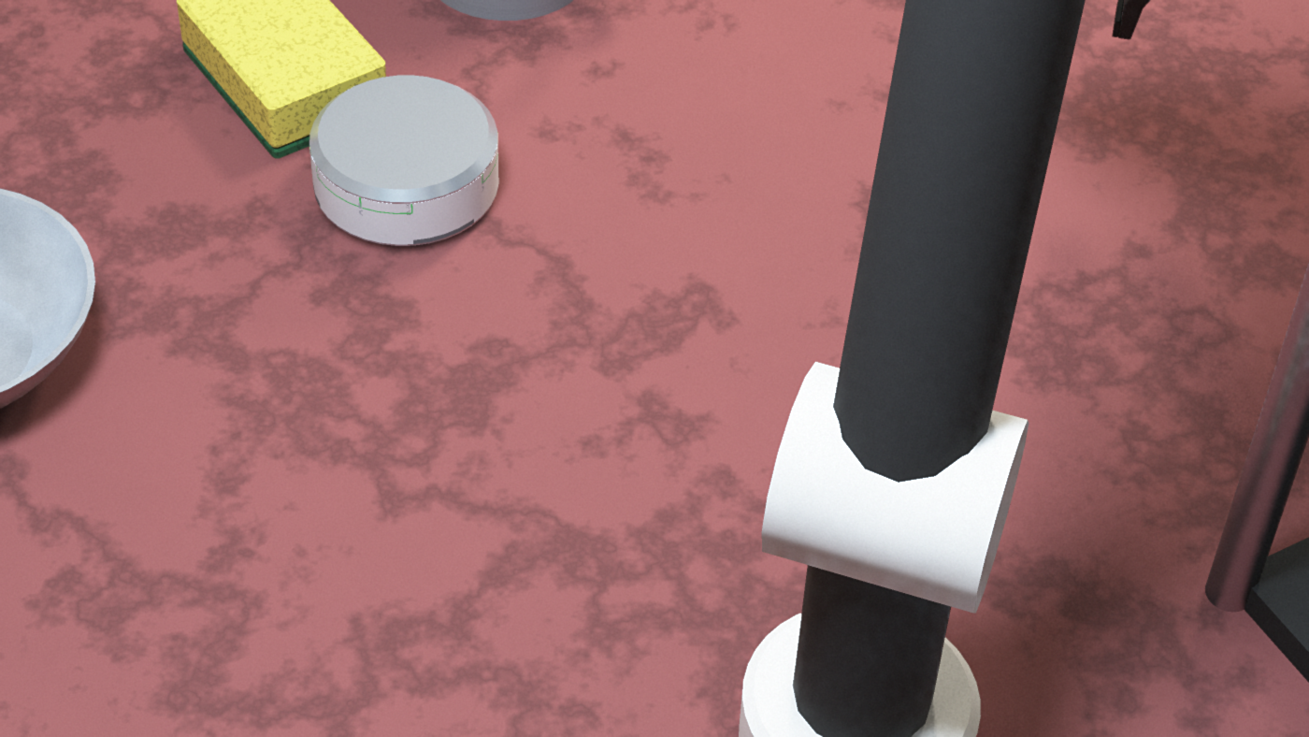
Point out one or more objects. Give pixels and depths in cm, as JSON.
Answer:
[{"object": "sponge", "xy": [277, 62], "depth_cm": 114.7}]

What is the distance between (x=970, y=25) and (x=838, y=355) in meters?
0.39

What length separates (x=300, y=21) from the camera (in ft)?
3.83

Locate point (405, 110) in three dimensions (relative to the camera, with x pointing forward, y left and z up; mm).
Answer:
(1125, 113, 117)

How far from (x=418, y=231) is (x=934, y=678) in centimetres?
34.5

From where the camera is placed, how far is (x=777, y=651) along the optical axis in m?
0.93

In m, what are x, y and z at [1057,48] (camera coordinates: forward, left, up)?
(0.710, -0.116, 0.092)

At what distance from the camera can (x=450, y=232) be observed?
111.2cm

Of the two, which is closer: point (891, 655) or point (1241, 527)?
point (891, 655)

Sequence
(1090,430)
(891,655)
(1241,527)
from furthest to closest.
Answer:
(1090,430)
(1241,527)
(891,655)

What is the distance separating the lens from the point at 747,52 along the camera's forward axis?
121.4 cm

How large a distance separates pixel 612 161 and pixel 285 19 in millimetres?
170

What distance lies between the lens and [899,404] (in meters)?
0.78

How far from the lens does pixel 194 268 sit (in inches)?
43.35

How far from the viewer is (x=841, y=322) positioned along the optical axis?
42.97 inches

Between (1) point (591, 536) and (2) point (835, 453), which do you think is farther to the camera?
(1) point (591, 536)

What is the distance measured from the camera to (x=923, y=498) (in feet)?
2.60

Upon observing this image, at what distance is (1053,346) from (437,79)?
12.08 inches
